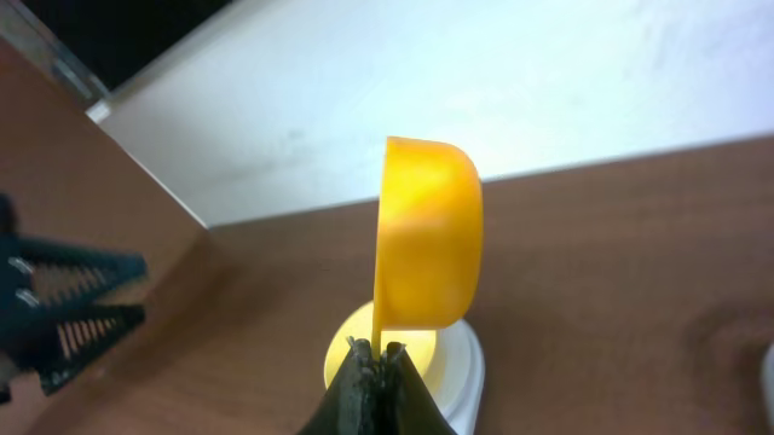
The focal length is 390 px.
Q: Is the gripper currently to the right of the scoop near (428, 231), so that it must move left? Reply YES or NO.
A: NO.
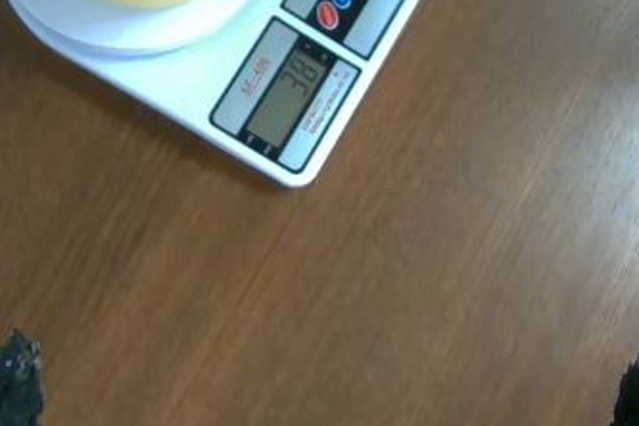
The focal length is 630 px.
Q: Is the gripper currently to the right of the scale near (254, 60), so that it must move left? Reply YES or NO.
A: YES.
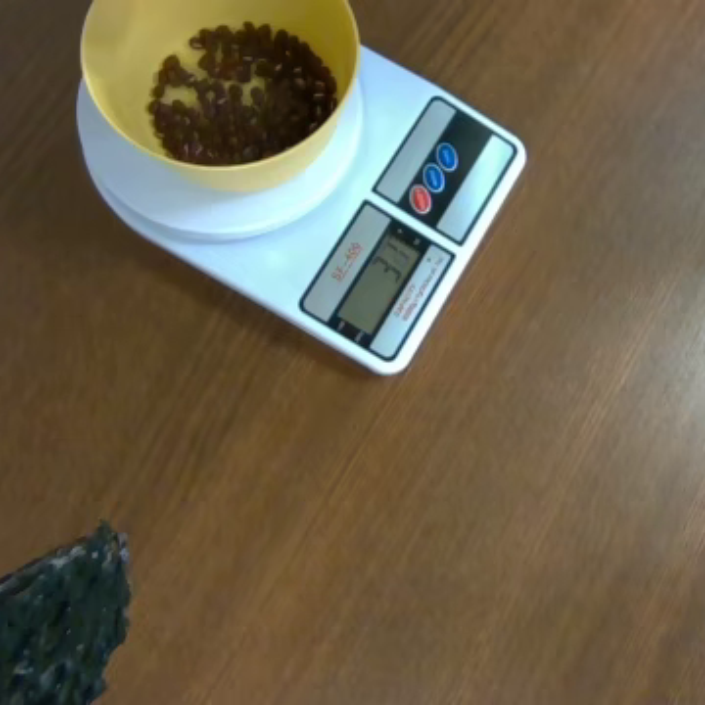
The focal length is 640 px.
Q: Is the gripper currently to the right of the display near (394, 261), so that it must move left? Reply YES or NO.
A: YES.
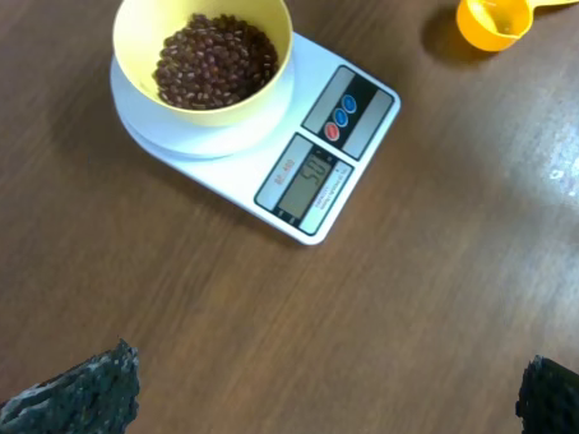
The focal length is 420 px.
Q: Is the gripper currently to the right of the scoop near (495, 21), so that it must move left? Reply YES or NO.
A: NO.
